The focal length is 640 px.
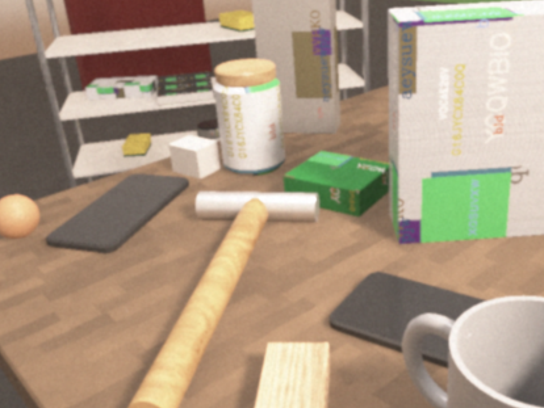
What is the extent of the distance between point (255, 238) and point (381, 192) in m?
0.146

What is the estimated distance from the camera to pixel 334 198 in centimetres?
58.7

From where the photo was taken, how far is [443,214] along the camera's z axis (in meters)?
0.515

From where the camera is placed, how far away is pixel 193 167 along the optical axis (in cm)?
69.1

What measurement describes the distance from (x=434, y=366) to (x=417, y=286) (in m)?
0.077

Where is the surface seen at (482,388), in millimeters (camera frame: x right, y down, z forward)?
(86, 76, 257)

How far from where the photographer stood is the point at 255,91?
0.642 meters

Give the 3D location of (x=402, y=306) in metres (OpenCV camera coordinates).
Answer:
(0.091, 0.071, 0.438)

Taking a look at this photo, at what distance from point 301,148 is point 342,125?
0.092 metres

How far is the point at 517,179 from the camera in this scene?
50.0 centimetres

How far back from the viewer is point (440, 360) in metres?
0.388

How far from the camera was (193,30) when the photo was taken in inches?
67.88

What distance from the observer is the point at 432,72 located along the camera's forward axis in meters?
0.464

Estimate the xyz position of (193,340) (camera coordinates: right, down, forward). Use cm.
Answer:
(-4.8, 8.5, 40.4)

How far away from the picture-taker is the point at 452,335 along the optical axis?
0.948 feet
